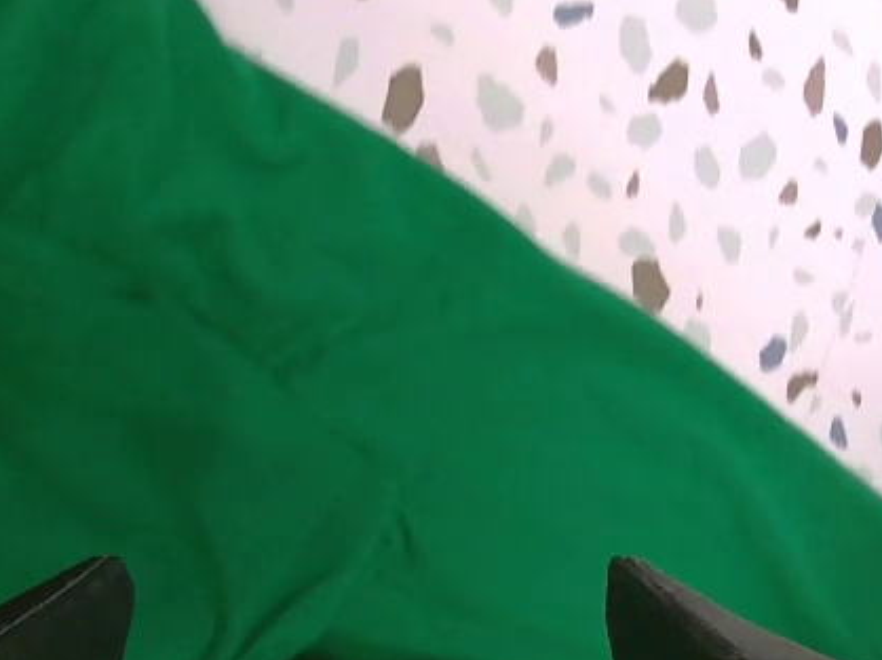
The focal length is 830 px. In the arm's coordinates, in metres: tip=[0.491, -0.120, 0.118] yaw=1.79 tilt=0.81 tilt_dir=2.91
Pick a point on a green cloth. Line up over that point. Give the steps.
Green cloth: at (74, 292)
Where the gripper would land: (241, 490)
Offset right in the picture ~ -0.042 m
Offset up in the picture ~ 0.052 m
Picture right, in the arm's axes = (cos(yaw), sin(yaw)) = (cos(1.79), sin(1.79)) = (-0.217, 0.976)
Picture up, in the arm's axes = (-sin(yaw), cos(yaw)) = (-0.976, -0.217)
Move = offset right * picture right + offset up * picture up = -0.042 * (-0.217, 0.976) + 0.052 * (-0.976, -0.217) = (-0.042, -0.052) m
New position = tip + move = (0.491, -0.120) + (-0.042, -0.052) = (0.449, -0.172) m
Distance to move = sqrt((-0.042)**2 + (-0.052)**2) = 0.067 m
Already lined up (within 0.02 m)? 0.067 >= 0.02, so no
